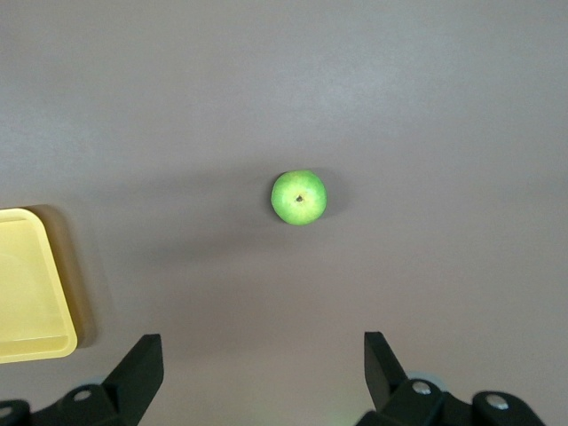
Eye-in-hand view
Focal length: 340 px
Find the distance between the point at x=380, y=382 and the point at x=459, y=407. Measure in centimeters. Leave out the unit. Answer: 3
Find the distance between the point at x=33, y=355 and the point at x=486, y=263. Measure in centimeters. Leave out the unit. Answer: 78
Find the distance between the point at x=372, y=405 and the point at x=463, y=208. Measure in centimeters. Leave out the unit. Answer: 40
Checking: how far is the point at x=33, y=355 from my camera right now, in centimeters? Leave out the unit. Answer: 58
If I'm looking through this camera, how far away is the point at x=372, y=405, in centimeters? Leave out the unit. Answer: 64
